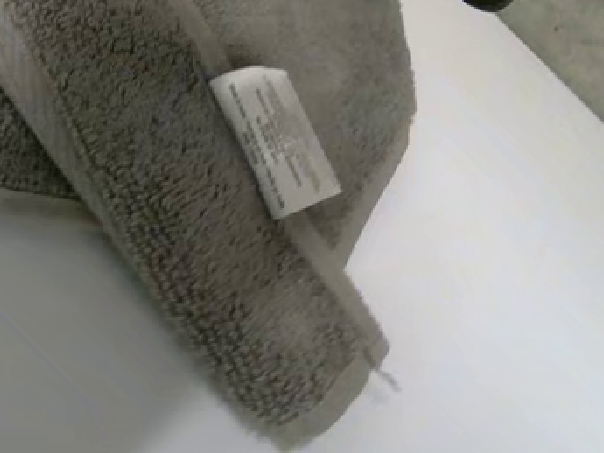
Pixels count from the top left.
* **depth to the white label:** 21.0 cm
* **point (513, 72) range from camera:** 50.5 cm
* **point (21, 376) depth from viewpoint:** 15.6 cm
